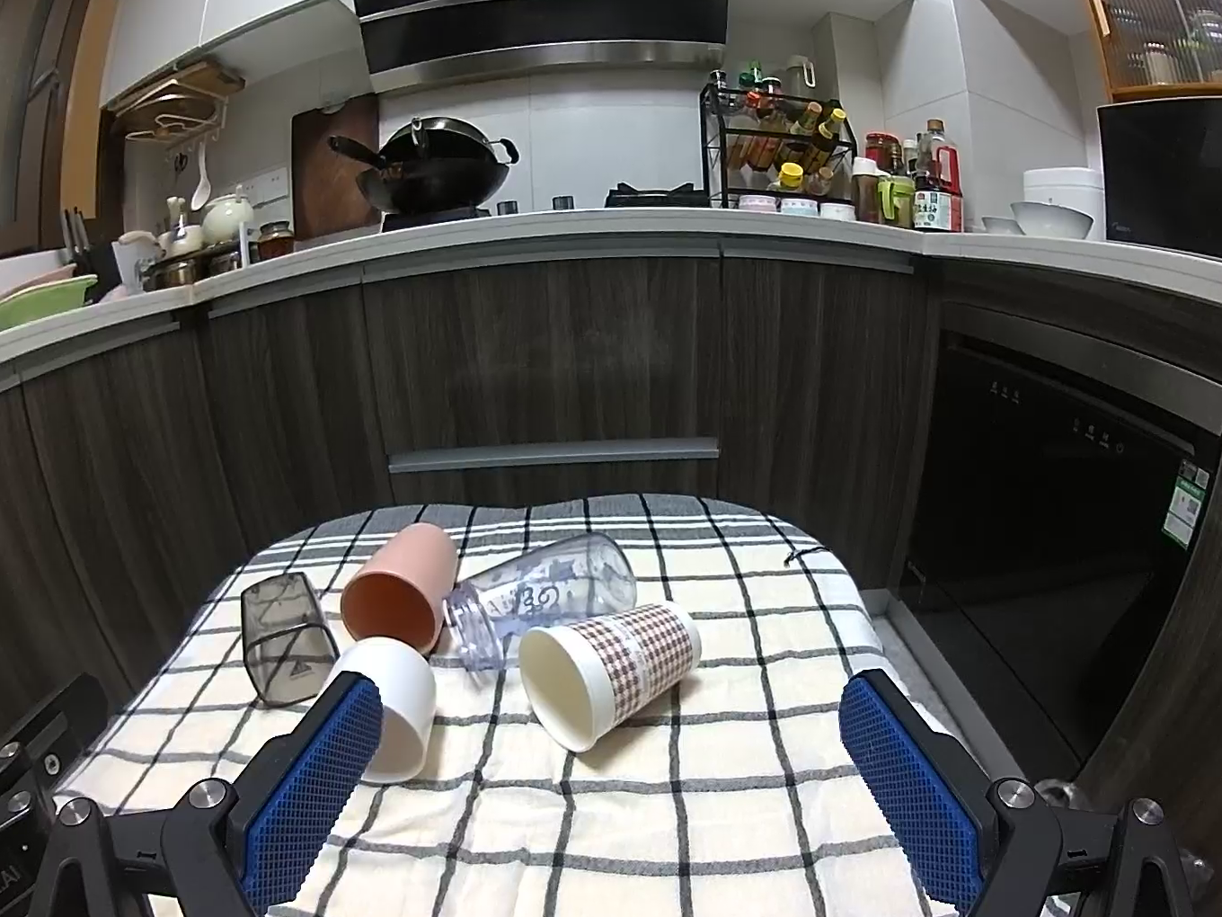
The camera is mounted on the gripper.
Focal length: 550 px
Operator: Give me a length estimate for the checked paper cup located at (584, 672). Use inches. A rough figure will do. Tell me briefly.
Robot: I'd put the checked paper cup located at (584, 672) at 4 in.
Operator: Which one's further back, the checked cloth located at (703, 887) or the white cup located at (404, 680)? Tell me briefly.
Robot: I think the white cup.
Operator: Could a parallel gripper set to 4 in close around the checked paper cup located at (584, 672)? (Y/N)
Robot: Y
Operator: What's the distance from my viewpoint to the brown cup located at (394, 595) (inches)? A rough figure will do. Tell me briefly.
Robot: Roughly 14 in from the viewpoint.
